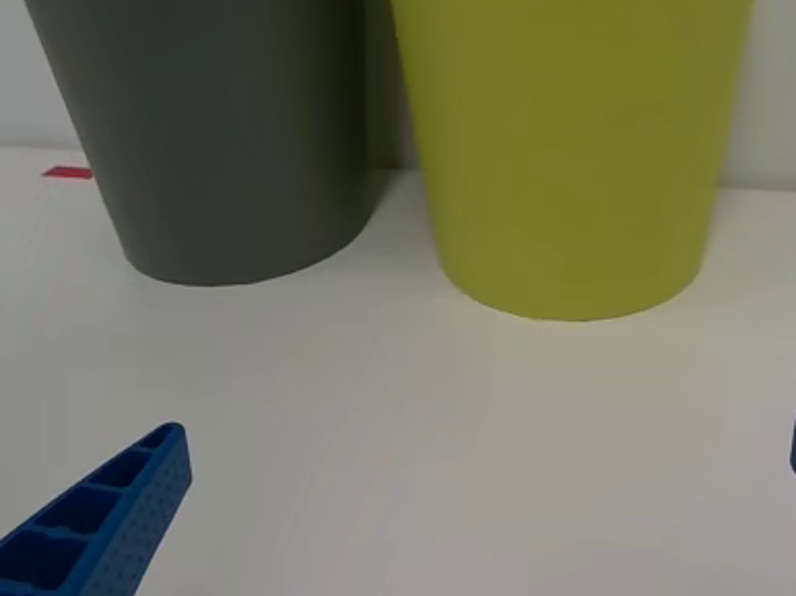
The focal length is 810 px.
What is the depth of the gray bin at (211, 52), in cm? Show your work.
True size ≈ 16.0 cm
Edges: (54, 73), (361, 59)
Size in pixels = √((361 - 54)² + (73 - 59)²) = 307 px
Depth = focal length × true size / size in pixels = 810 × 16.0 / 307 = 42.2 cm
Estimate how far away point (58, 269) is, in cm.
49.3
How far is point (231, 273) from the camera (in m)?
0.464
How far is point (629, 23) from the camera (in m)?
0.339
